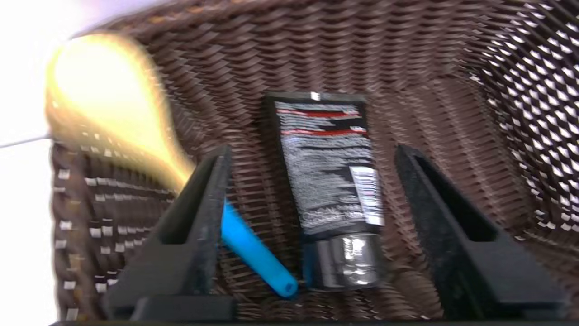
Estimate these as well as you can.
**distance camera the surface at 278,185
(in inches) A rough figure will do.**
8

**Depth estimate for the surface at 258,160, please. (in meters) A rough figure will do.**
0.22

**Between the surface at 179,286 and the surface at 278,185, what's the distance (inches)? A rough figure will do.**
6

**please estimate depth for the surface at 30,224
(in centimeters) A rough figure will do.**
23

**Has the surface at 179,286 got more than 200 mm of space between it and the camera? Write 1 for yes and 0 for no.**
0

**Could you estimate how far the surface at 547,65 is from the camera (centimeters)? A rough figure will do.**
19

